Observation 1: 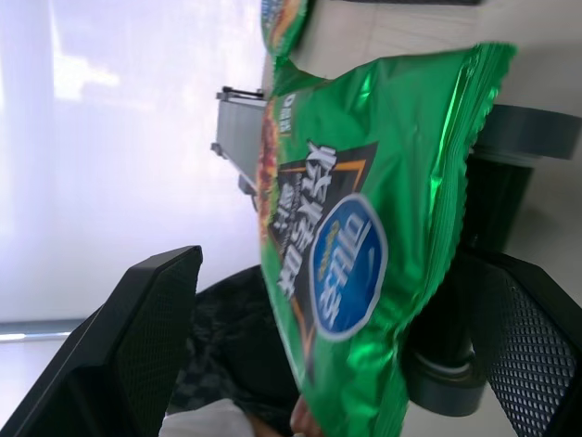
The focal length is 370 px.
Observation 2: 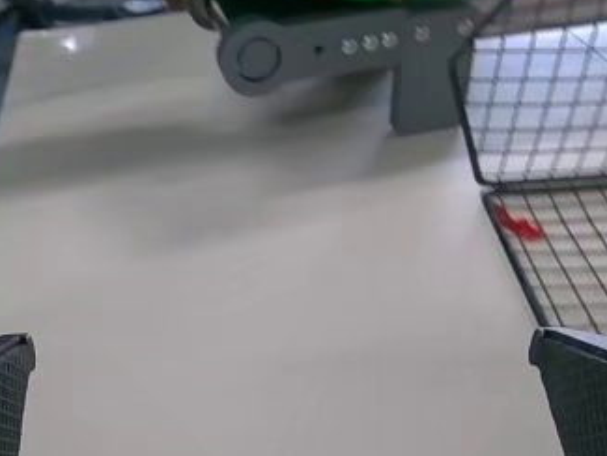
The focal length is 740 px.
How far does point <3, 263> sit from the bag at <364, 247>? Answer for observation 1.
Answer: 104.4 centimeters
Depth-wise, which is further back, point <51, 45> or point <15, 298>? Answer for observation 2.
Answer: point <51, 45>
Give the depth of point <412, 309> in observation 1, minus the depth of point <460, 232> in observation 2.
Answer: -28.4 centimeters
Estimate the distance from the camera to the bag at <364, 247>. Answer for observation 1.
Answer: 9.4 centimeters
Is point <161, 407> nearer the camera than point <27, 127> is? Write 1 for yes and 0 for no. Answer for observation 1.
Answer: 1
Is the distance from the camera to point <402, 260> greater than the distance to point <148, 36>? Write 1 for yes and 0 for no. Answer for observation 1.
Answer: 0
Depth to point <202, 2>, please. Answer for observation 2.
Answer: 40.9 centimeters
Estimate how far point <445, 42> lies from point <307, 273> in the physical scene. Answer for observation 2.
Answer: 16.3 centimeters
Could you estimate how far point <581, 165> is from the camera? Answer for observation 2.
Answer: 41.1 centimeters
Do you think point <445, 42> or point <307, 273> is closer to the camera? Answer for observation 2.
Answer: point <307, 273>
